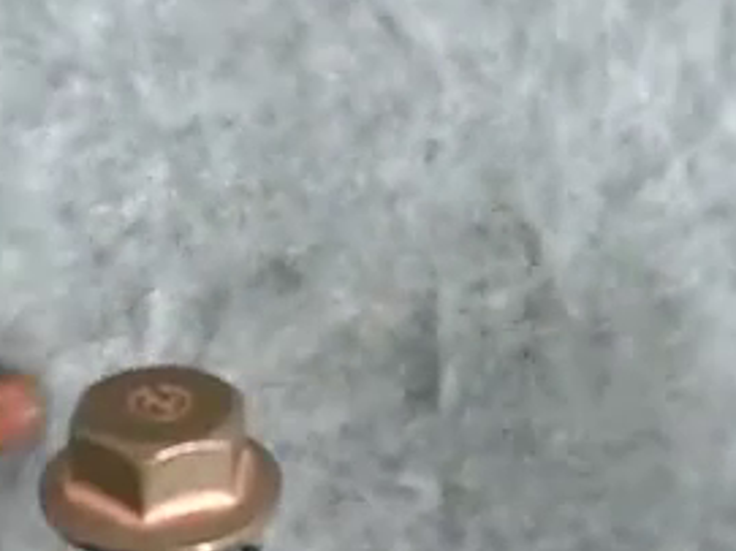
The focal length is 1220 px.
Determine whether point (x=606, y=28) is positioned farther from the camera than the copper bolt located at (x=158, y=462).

Yes.

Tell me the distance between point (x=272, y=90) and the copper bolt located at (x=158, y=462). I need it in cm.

6.4 centimetres.

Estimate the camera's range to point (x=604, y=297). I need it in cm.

16.4 centimetres.

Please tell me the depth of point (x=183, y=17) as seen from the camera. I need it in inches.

5.9 inches.

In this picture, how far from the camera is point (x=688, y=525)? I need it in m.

0.171 metres.

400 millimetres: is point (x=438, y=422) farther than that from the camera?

No.

